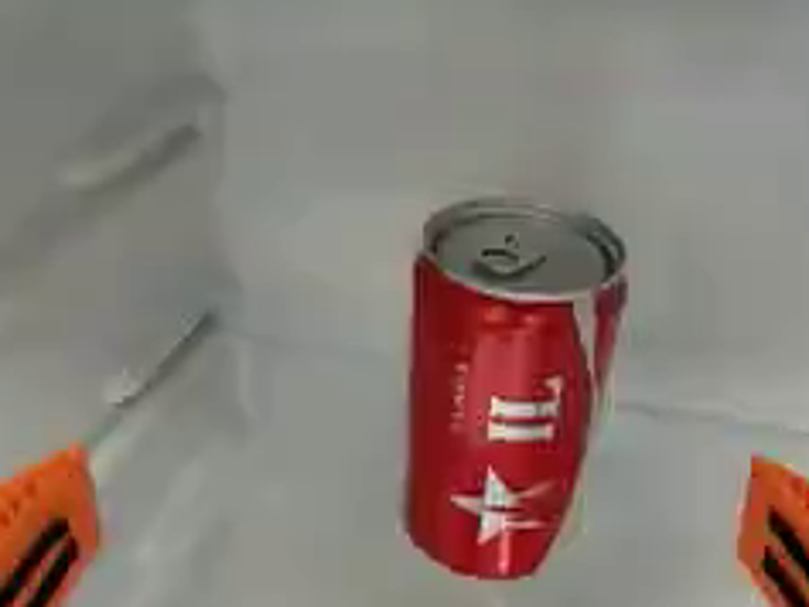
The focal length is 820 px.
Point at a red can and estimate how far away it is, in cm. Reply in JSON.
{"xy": [513, 277], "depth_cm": 20.4}
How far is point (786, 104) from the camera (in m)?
0.278
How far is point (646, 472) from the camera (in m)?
0.359
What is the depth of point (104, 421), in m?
0.285
